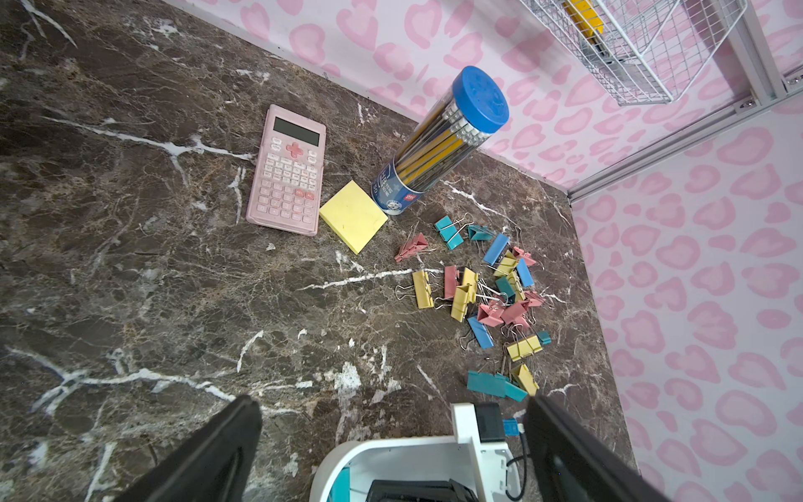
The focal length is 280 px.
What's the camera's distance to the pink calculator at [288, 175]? 35.5 centimetres
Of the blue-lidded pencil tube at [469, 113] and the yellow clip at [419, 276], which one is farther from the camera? the yellow clip
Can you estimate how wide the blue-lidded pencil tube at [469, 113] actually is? 6.3 centimetres
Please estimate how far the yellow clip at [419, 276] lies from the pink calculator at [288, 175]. 22.1 centimetres
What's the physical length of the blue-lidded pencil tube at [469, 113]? 20.7 centimetres
